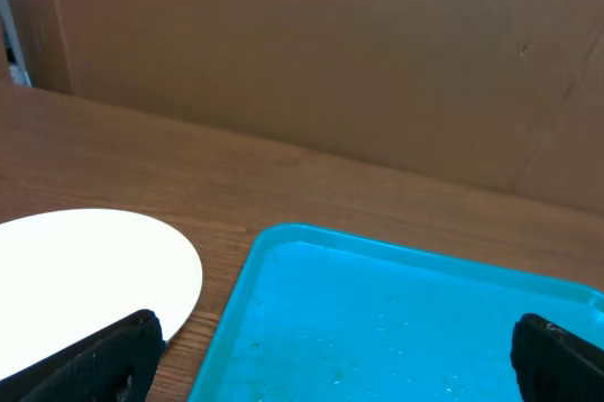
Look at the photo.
Would swinging the camera right bring the white plate at pixel (x=78, y=266) closer to the middle of the image? -> no
Suppose the planner flips the frame vertically. Which side, left or right, holds the white plate at pixel (x=78, y=266)? -> left
